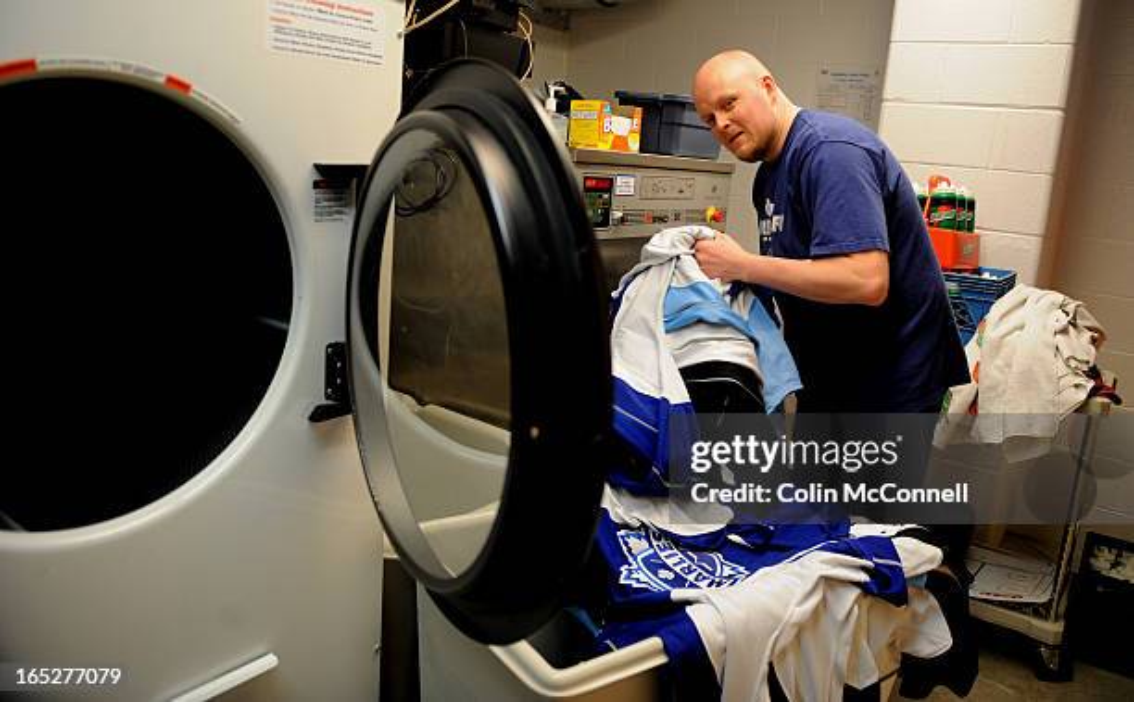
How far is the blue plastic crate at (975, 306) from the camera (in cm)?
236.5
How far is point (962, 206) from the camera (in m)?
2.439
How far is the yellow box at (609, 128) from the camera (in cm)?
260.7
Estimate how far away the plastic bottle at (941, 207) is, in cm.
243.6
